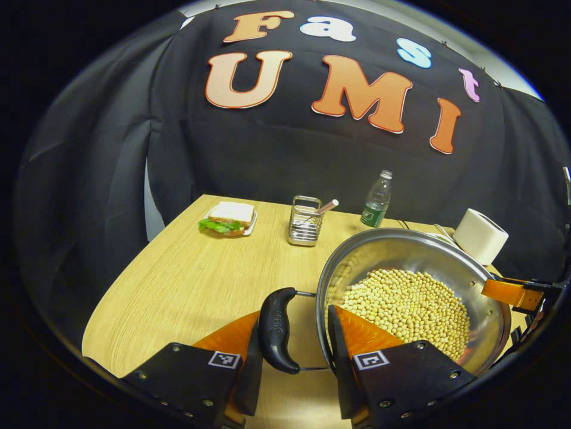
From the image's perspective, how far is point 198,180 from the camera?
62.2 cm

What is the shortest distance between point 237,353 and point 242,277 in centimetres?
21.9

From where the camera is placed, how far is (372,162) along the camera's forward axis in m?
0.559

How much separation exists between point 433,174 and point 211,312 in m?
0.810

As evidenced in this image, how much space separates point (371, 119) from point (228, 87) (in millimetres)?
456

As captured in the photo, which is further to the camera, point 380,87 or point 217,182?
point 217,182

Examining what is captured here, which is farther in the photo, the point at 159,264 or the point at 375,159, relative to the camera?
the point at 375,159

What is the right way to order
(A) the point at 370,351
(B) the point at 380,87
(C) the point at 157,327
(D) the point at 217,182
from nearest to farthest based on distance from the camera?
(A) the point at 370,351
(C) the point at 157,327
(B) the point at 380,87
(D) the point at 217,182

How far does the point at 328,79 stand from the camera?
0.416m

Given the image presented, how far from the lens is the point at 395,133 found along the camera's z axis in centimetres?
49.2

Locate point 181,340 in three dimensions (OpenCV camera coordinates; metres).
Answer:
(-0.129, 0.170, 0.155)

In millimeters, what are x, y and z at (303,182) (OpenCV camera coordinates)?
(57, -121, 615)

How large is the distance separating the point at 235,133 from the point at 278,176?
214 mm

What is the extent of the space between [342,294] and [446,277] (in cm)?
18.0

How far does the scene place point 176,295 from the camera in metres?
0.218

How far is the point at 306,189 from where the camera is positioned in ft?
2.064

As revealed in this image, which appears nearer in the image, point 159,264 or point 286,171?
point 159,264

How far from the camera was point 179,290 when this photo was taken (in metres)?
0.228

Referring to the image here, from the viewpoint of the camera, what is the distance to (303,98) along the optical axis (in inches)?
18.21

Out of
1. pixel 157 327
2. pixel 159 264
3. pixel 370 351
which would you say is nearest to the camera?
pixel 370 351

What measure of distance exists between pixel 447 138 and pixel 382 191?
481 millimetres

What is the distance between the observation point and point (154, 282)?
8.95 inches

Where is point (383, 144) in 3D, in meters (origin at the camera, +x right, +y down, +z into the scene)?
(0.312, -0.259, 0.518)
